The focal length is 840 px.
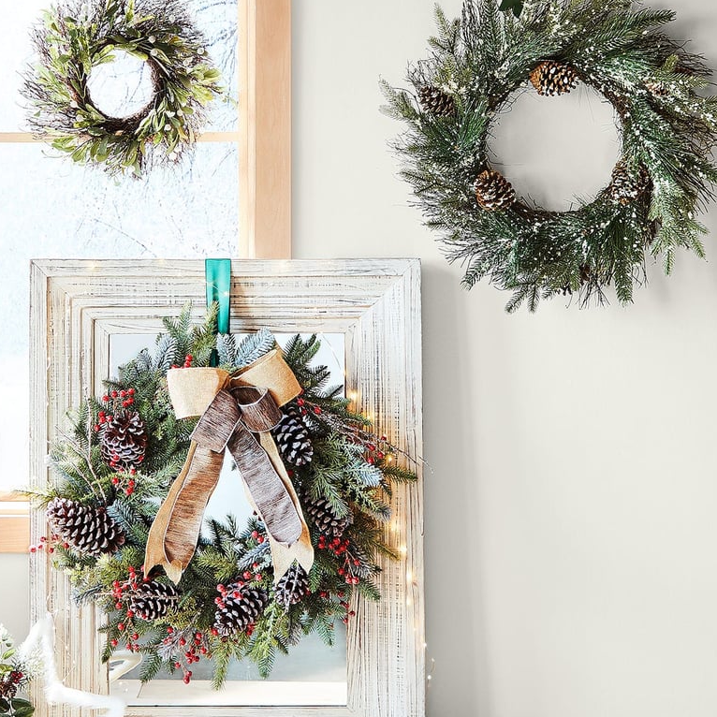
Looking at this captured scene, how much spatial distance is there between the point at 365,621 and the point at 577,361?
628 mm

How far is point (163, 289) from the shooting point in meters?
1.53

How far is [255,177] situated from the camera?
158cm

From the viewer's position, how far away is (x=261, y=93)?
1.57 metres

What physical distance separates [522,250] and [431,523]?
53cm

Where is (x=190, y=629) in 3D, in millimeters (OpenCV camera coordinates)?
(-290, 467, 1433)

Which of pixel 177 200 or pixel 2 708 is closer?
pixel 2 708

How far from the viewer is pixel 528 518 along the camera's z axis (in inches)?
63.6

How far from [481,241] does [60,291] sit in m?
0.77

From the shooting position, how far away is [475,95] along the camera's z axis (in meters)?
1.49

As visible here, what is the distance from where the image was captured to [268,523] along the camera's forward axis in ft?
4.51

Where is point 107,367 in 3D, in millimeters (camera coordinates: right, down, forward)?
(-459, 16, 1524)

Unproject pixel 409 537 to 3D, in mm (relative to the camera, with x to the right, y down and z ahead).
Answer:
(93, 329, 1542)

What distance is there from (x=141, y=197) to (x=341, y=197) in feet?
1.31

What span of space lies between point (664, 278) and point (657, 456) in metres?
0.34

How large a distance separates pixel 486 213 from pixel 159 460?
0.72 meters

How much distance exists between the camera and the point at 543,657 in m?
1.62

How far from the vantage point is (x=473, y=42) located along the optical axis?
4.93 feet

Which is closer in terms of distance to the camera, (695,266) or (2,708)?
(2,708)

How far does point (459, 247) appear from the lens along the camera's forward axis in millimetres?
1583
